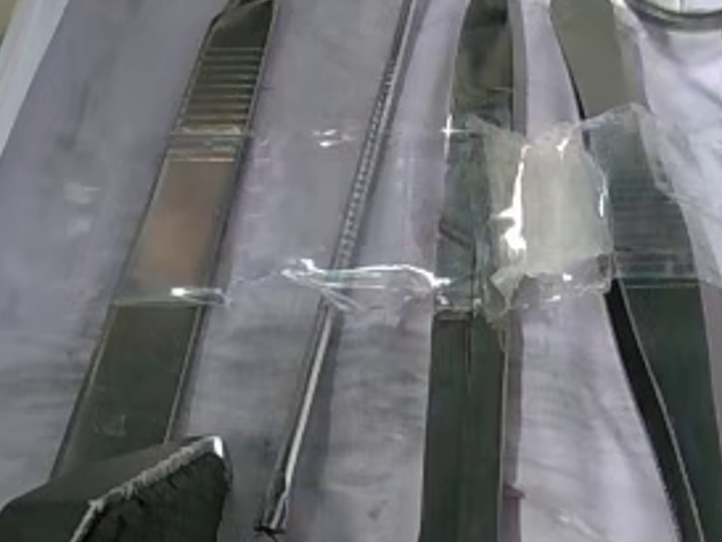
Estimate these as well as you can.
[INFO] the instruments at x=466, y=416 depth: 104 mm
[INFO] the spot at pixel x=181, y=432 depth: 107 mm
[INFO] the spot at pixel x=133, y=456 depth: 98 mm
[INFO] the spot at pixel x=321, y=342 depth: 113 mm
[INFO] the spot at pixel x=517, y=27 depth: 147 mm
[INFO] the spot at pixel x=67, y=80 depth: 150 mm
